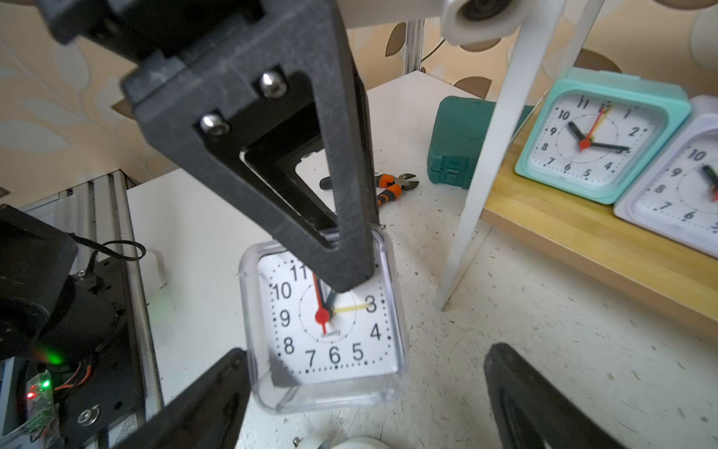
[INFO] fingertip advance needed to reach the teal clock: 81 mm
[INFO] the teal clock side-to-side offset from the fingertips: 130 mm right
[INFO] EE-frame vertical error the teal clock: 73 mm up
